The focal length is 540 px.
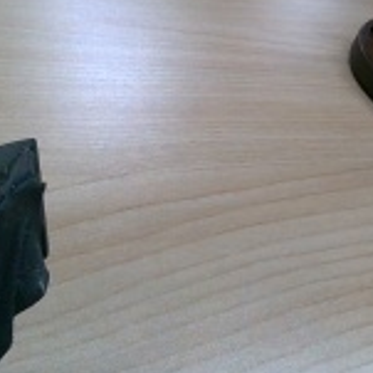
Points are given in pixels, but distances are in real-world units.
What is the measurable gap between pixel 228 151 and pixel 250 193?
20mm

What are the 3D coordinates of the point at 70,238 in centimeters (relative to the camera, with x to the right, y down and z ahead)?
(-3.1, 1.4, 15.0)

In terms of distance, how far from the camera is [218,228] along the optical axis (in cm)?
16.6

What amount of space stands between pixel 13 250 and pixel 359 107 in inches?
7.49

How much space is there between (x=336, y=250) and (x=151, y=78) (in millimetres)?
98

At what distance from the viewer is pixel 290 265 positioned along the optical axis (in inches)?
6.38

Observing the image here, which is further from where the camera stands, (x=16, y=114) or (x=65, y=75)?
(x=65, y=75)

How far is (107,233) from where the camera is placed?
15.4 centimetres

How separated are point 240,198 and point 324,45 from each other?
133 millimetres

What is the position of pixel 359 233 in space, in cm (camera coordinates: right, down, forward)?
(5.9, 1.6, 17.9)

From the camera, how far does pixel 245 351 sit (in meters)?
0.138

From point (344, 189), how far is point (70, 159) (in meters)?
0.098

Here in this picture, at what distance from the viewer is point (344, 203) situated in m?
0.188

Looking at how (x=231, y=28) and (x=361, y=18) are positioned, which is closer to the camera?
(x=231, y=28)

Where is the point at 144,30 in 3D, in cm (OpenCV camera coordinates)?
(-1.8, -6.9, 23.6)

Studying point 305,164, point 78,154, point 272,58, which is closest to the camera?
point 78,154

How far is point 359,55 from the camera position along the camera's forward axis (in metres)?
0.252

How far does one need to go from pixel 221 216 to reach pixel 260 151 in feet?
0.127

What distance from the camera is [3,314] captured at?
84 mm

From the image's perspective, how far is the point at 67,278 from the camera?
141 millimetres

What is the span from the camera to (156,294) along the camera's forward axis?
144 millimetres

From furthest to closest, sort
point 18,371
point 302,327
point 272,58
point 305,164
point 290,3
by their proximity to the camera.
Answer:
point 290,3, point 272,58, point 305,164, point 302,327, point 18,371

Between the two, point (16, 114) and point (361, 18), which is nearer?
point (16, 114)
